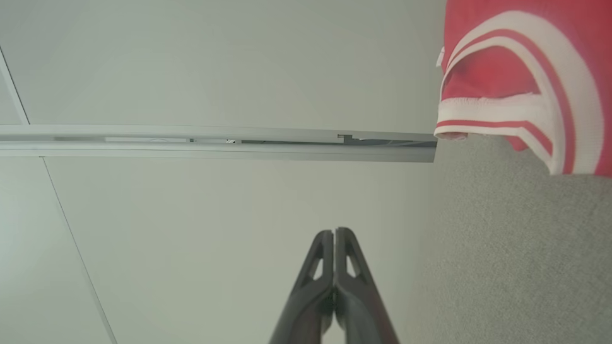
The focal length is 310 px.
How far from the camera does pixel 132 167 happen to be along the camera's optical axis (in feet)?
2.78

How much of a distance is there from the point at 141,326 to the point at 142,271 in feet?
0.79

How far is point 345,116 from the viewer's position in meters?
0.74

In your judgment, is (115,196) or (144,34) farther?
(115,196)

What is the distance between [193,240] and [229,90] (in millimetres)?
437

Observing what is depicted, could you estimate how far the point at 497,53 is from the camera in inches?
6.73

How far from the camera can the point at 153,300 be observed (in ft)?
3.27

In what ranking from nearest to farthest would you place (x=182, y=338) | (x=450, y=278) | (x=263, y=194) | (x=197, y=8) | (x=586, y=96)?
1. (x=586, y=96)
2. (x=450, y=278)
3. (x=197, y=8)
4. (x=263, y=194)
5. (x=182, y=338)

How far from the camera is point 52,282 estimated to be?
1007 mm

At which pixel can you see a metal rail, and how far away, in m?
[182,148], 0.815 m

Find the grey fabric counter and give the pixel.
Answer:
(560, 312)

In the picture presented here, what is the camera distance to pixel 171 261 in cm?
93.5

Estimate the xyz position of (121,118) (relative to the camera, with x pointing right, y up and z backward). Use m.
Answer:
(-0.451, 0.128, -0.810)

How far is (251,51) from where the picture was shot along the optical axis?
2.371 feet

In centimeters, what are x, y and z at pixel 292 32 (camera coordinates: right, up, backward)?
(-2.8, 29.4, -69.8)

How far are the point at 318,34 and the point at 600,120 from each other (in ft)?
2.12

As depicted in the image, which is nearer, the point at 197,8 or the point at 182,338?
the point at 197,8

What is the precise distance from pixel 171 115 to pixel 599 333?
84.1 centimetres

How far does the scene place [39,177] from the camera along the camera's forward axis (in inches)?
34.85
